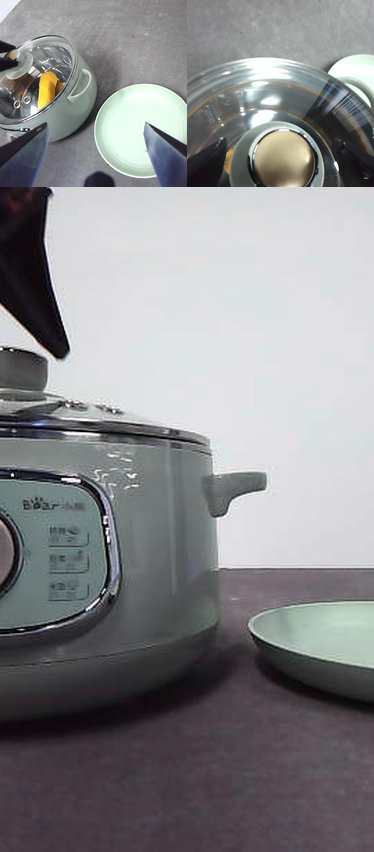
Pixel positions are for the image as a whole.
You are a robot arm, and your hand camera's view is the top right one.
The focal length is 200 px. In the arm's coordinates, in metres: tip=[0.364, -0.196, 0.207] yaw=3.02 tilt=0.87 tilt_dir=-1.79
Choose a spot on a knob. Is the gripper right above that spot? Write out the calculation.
Knob: pixel (284, 162)
Going straight down, the gripper lands at: (280, 143)
Offset right in the image: about 0.003 m
Offset up in the image: about -0.013 m
Image right, in the arm's axes = (cos(yaw), sin(yaw)) = (cos(3.02), sin(3.02)) = (-0.993, 0.121)
Image up, in the arm's axes = (-sin(yaw), cos(yaw)) = (-0.121, -0.993)
Move = offset right * image right + offset up * image up = 0.003 * (-0.993, 0.121) + (-0.013) * (-0.121, -0.993) = (-0.001, 0.013) m
Target = tip + move = (0.364, -0.196) + (-0.001, 0.013) = (0.363, -0.183) m
Length of the move = sqrt((-0.001)^2 + 0.013^2) = 0.013 m
Lined up (within 0.02 m)? 0.013 < 0.02, so yes
